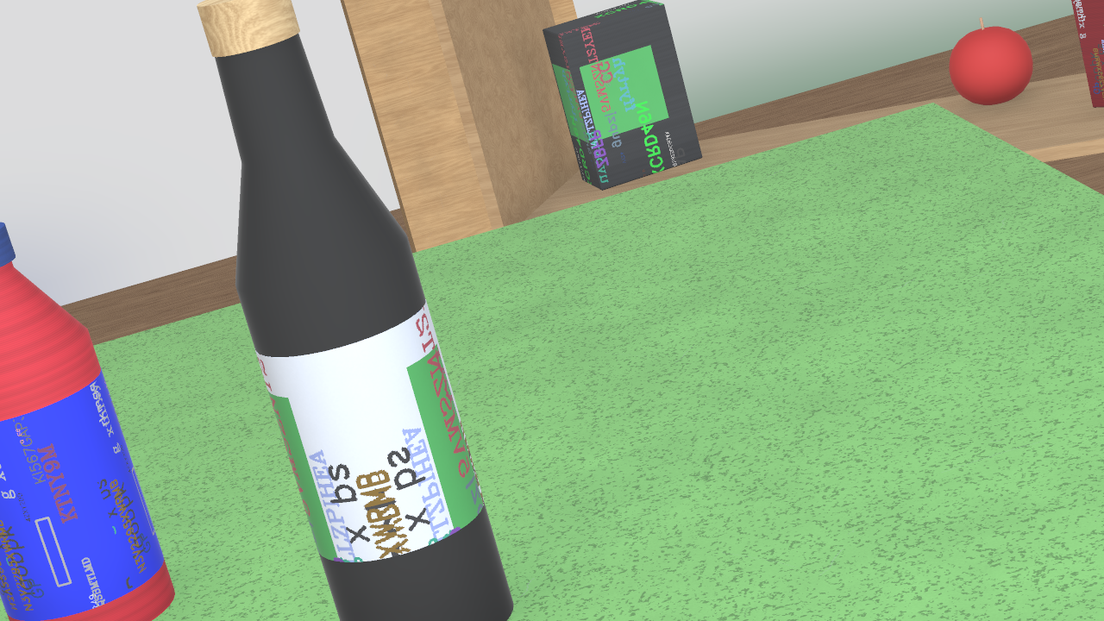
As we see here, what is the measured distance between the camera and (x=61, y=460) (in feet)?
2.859

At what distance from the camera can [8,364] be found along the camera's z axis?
86.0 cm

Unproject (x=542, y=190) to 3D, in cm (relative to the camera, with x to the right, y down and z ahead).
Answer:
(-0.8, -10.8, 209.5)

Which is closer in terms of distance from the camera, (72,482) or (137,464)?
(72,482)

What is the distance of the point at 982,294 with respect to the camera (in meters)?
1.014

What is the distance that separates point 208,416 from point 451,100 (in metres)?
2.500

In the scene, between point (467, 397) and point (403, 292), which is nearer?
point (403, 292)

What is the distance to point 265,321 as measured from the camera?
768 millimetres

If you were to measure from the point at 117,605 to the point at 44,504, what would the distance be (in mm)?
50

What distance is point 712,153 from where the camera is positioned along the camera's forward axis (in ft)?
6.903

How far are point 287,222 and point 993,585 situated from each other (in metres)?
0.254

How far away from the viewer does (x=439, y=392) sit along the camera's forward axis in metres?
0.785

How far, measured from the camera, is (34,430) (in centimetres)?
86.6

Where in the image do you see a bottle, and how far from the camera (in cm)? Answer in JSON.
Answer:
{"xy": [348, 347], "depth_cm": 76.3}

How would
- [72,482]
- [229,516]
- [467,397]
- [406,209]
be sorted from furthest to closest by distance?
[406,209] > [467,397] > [229,516] > [72,482]

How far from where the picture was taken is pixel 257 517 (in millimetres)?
984

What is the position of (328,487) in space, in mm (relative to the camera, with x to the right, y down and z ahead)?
(-75, 59, 781)

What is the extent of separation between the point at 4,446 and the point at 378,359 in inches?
7.07
